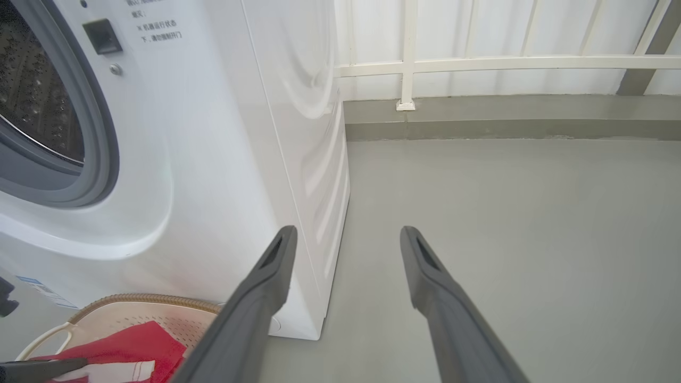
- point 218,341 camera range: 2.5 in
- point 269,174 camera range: 9.8 in
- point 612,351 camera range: 16.4 in
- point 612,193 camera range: 28.2 in
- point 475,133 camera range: 40.0 in
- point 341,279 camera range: 22.9 in
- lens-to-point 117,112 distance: 9.2 in
